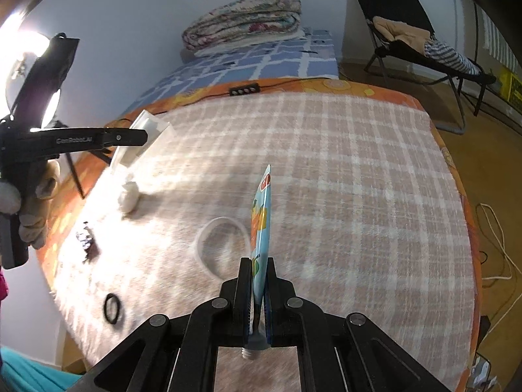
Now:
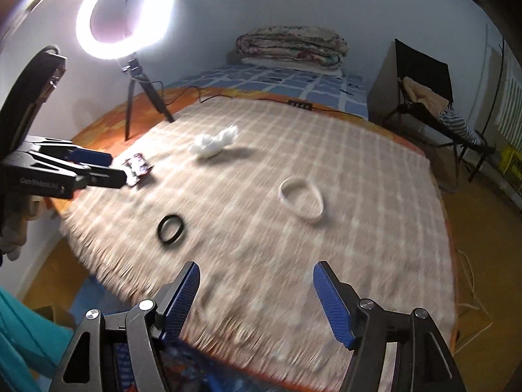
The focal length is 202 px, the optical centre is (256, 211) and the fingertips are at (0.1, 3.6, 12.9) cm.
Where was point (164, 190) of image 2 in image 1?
[104, 263]
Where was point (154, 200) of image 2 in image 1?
[99, 276]
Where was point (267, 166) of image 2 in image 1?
[191, 205]
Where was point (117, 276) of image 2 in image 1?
[92, 353]
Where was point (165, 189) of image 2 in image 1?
[105, 261]
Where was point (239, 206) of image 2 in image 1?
[161, 275]
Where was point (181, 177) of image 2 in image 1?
[115, 243]
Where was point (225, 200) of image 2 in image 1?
[148, 269]
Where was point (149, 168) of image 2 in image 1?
[91, 240]
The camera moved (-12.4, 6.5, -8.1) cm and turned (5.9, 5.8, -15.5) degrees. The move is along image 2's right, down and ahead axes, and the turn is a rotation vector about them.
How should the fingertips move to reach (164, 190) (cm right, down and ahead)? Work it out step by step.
Match in image 1: (104, 263)
Lens distortion: too large to triangulate
Estimated depth ≈ 28.1 cm
Right of the camera ≈ -13.9 cm
Down from the camera ≈ -3.2 cm
From the fingertips = (right, down, depth) - fingertips = (-13.9, -3.2, 28.1) - (0.1, 3.6, 12.9) = (-14.0, -6.8, 15.2) cm
Between the fingers? no
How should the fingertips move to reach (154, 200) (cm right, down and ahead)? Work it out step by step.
Match in image 1: (99, 276)
Lens distortion: too large to triangulate
Estimated depth ≈ 26.8 cm
Right of the camera ≈ -14.9 cm
Down from the camera ≈ -1.7 cm
From the fingertips = (right, down, depth) - fingertips = (-14.9, -1.7, 26.8) - (0.1, 3.6, 12.9) = (-15.0, -5.3, 13.9) cm
Between the fingers? no
